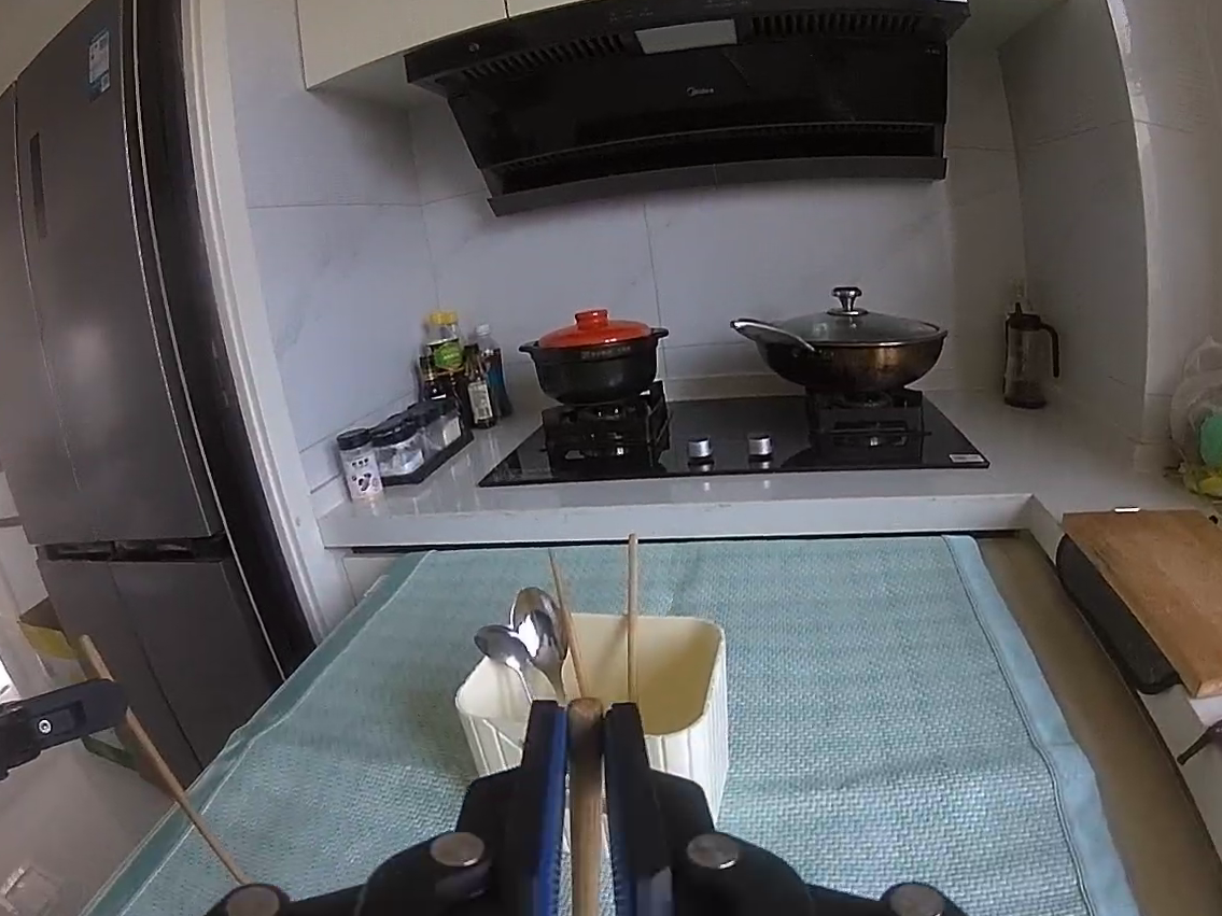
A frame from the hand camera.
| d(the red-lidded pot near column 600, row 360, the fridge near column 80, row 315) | 37.8 in |
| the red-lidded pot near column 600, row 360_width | 8.0 in |
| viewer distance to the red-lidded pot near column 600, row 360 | 40.5 in |
